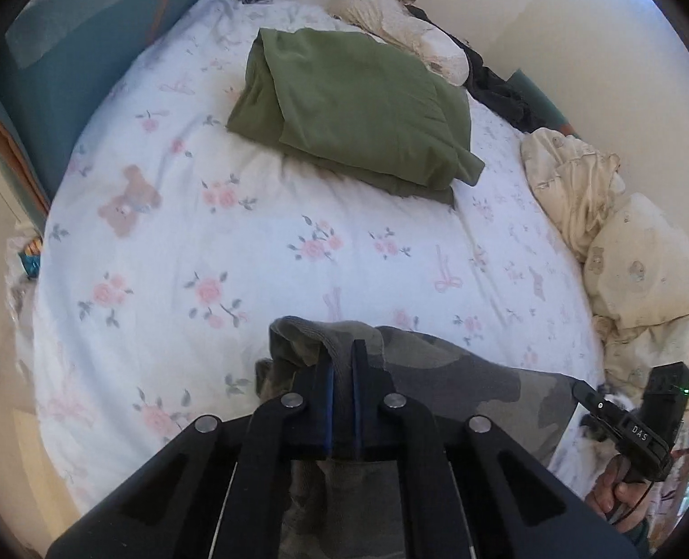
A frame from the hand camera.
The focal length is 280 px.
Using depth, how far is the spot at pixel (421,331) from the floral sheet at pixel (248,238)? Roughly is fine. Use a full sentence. The distance separating the spot at pixel (421,331) and the floral sheet at pixel (248,238) is roughly 19 cm.
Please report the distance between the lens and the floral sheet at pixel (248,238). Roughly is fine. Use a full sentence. The camera sees the floral sheet at pixel (248,238) at a depth of 23 cm.
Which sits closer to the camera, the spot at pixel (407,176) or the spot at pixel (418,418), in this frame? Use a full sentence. Between the spot at pixel (407,176) and the spot at pixel (418,418), the one more in the foreground is the spot at pixel (418,418).
